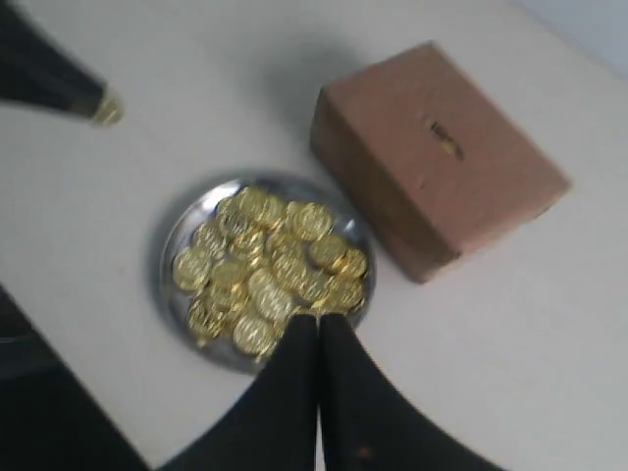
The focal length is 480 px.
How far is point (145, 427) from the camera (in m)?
0.415
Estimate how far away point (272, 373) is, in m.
0.088
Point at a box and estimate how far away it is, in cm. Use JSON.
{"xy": [442, 176], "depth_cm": 41.8}
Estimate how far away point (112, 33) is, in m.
0.599
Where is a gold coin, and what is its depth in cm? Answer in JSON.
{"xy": [253, 334], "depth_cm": 44.4}
